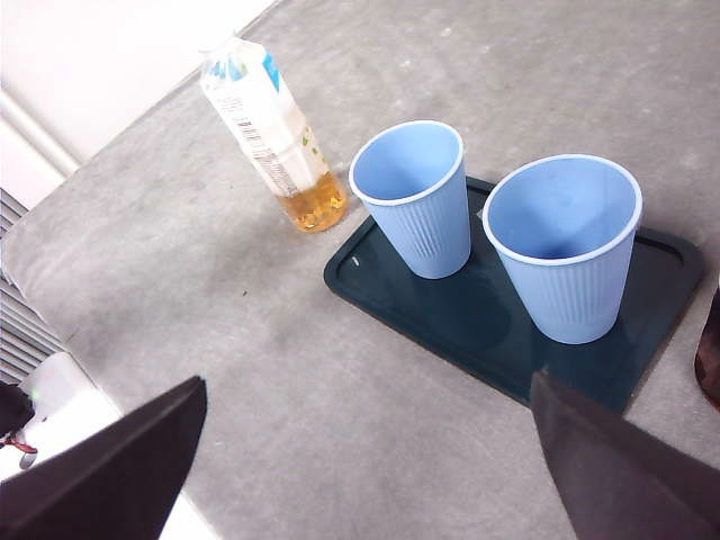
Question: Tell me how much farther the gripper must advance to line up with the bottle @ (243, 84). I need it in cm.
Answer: About 30.4 centimetres.

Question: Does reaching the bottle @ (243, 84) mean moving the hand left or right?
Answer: Left.

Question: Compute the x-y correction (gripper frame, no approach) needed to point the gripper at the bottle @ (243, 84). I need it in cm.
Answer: Left 9.5 centimetres / up 6.2 centimetres.

